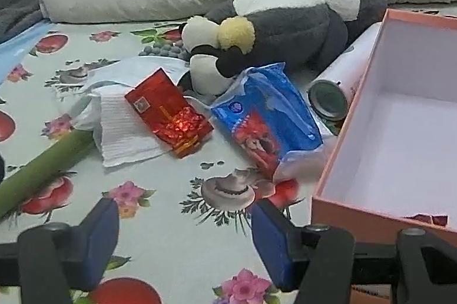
Q: Across the image, toward the green roll, which way does the blue snack bag near 268,117 need to go? Left or right?
A: left
Q: Is the red foil packet narrow enough for a 10 centimetres grip? Yes or no?
A: yes
Q: In this photo, with respect to the blue snack bag near 268,117, does the white tissue appear left or right?
A: left
Q: Work out the camera-relative left/right, up/down and forward/back move that takes the red foil packet near 169,113 to the spot where the white tissue near 121,129 is. Report lengths in centimetres. A rough figure will do.
A: 6 centimetres left, 2 centimetres down and 1 centimetre back
Q: To get the green roll onto the red foil packet, is the required image direction down or up?
A: up
